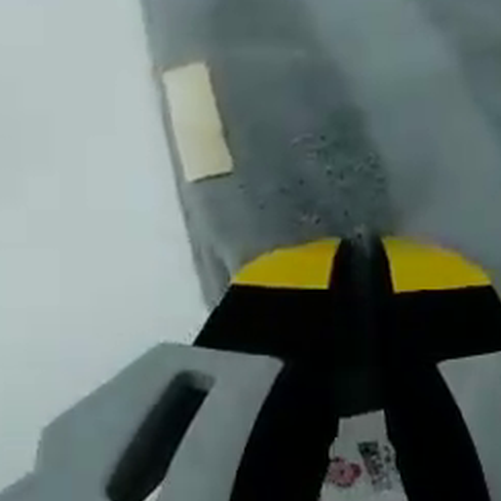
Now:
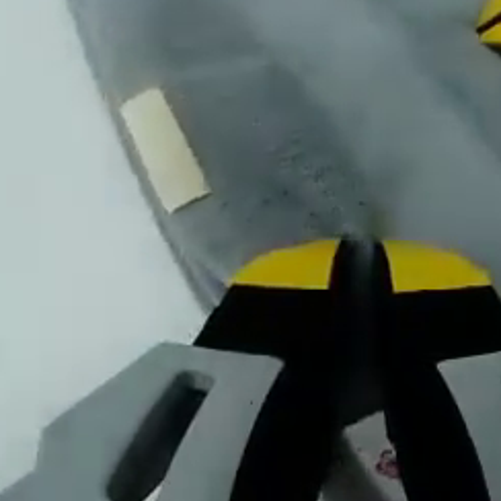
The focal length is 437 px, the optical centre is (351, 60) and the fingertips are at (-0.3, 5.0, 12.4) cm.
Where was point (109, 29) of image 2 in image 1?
[169, 1]
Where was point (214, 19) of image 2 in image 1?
[270, 7]
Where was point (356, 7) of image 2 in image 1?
[410, 15]
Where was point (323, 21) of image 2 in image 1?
[376, 24]
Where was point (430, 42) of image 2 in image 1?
[480, 61]
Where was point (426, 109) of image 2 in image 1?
[462, 123]
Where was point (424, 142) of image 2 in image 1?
[454, 153]
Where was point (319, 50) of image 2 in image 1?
[367, 51]
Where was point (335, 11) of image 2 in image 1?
[389, 16]
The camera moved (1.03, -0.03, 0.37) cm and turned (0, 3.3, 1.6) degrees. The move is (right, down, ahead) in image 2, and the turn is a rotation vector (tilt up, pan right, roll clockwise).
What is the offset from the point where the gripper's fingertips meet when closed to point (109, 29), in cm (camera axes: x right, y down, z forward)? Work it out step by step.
In image 1: (169, 1)
Lens distortion: too large to triangulate
Depth by eye ≈ 16.1 cm
Right of the camera ≈ -10.0 cm
Down from the camera ≈ -1.3 cm
From the fingertips = (right, down, depth) - fingertips = (-10.0, -1.3, 16.1) - (-0.3, 5.0, 12.4) = (-9.7, -6.3, 3.7) cm
Between the fingers? no
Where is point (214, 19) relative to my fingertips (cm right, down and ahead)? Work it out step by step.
In image 1: (270, 7)
Lens distortion: too large to triangulate
Depth by eye ≈ 16.8 cm
Right of the camera ≈ -5.5 cm
Down from the camera ≈ -1.7 cm
From the fingertips = (right, down, depth) - fingertips = (-5.5, -1.7, 16.8) - (-0.3, 5.0, 12.4) = (-5.2, -6.7, 4.4) cm
Between the fingers? no
